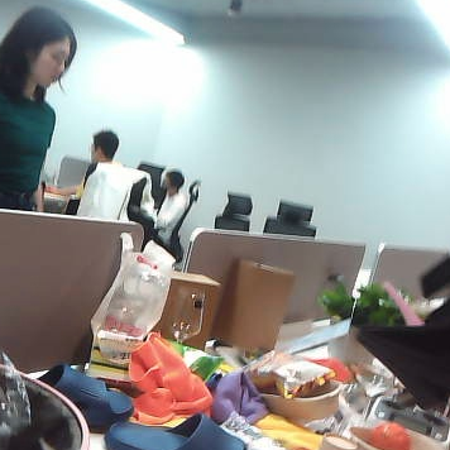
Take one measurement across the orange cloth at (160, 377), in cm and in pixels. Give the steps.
Actual size ≈ 12.9 cm
Endpoints: (131, 381), (195, 374)
Size in pixels = sqrt((195 - 131)^2 + (381 - 374)^2) = 64 px
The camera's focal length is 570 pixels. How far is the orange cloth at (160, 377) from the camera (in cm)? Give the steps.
Depth = focal length * actual size / size in pixels = 570 * 12.9 / 64 = 114.9 cm
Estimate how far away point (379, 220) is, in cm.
457.2
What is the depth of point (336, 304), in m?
1.689
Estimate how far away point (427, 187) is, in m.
4.416
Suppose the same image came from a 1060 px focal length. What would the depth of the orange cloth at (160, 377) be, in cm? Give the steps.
Depth = focal length * actual size / size in pixels = 1060 * 12.9 / 64 = 213.7 cm
